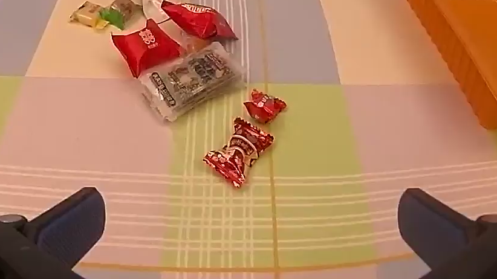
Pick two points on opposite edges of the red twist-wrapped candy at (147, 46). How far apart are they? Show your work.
Actual size ≈ 3.4 cm
Edge pixels: (140, 31), (156, 65)
Apparent size = √((156 - 140)² + (65 - 31)²) = 38 px
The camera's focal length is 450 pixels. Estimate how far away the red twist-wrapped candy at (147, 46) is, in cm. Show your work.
Distance from the camera = focal length · actual size / apparent size = 450 · 3.4 / 38 = 40.3 cm
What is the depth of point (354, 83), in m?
0.42
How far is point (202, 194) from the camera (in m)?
0.32
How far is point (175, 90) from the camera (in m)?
0.36
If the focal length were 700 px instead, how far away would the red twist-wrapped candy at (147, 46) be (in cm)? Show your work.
Distance from the camera = focal length · actual size / apparent size = 700 · 3.4 / 38 = 62.6 cm
